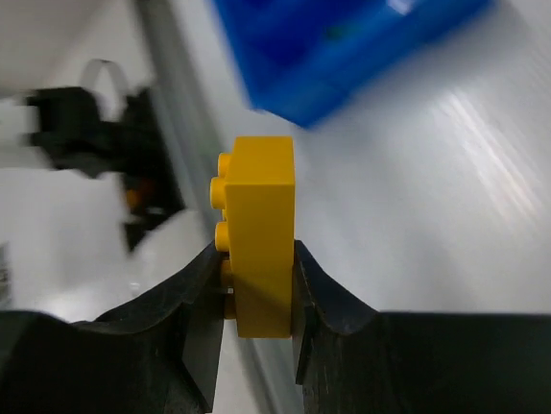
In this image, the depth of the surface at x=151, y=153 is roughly 477 millimeters.
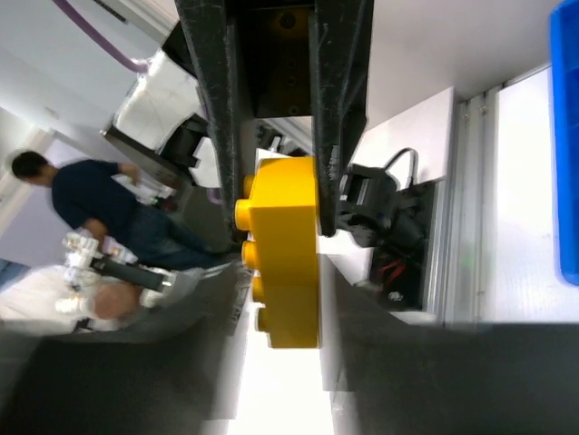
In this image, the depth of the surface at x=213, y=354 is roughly 113 millimeters.
